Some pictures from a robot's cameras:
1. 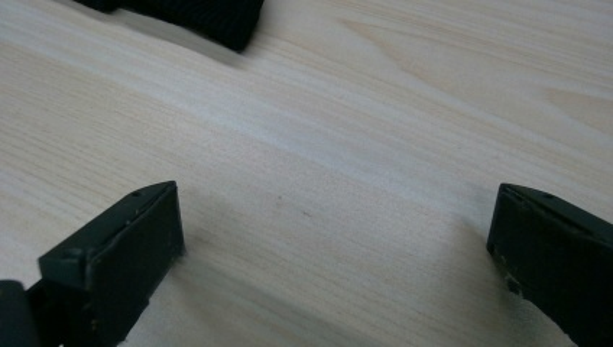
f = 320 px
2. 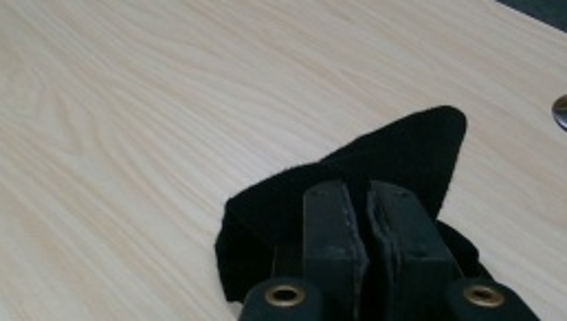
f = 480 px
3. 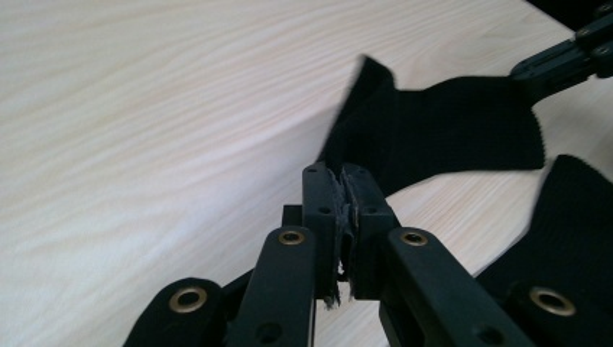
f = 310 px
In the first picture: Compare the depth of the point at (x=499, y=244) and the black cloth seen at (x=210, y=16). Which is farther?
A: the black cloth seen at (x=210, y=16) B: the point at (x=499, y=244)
A
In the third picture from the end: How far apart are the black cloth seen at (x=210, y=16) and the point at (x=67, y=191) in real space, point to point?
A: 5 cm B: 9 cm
B
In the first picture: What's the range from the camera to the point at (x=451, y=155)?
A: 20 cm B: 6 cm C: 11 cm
C
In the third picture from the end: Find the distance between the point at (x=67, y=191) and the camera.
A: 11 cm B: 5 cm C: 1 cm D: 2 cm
A
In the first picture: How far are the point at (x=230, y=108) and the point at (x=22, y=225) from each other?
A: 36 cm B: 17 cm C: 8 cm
C
